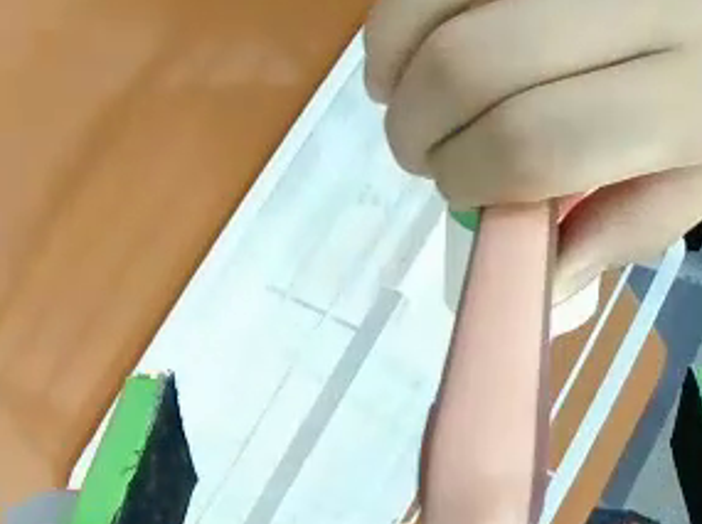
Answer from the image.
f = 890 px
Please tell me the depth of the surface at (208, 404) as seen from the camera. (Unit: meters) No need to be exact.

about 0.57 m

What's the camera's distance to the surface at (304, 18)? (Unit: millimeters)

about 532 mm

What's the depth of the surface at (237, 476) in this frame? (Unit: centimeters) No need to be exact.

about 60 cm

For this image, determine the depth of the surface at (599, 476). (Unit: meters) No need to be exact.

about 1.08 m

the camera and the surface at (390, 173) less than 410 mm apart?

no

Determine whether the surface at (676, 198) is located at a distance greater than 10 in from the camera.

no

